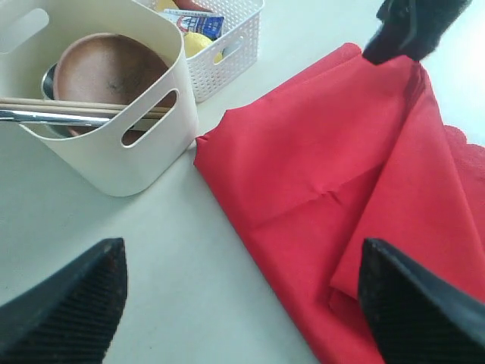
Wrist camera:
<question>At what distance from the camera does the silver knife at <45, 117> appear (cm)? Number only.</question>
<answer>34.4</answer>
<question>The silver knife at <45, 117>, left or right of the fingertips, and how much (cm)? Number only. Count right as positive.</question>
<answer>-18.0</answer>
